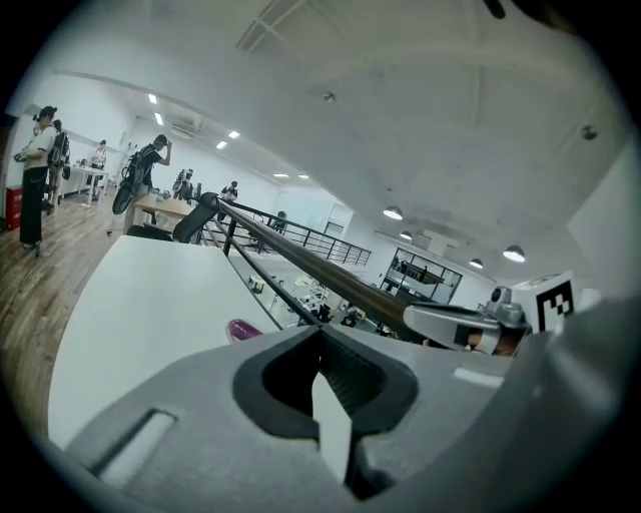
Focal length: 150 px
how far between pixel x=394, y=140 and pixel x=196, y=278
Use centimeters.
238.0 cm
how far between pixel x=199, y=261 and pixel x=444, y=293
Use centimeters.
575.6 cm
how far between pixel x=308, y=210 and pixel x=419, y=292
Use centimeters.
424.1 cm
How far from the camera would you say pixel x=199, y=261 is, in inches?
17.1 in
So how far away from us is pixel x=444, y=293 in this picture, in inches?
156.8 in
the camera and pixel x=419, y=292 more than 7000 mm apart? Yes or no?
no
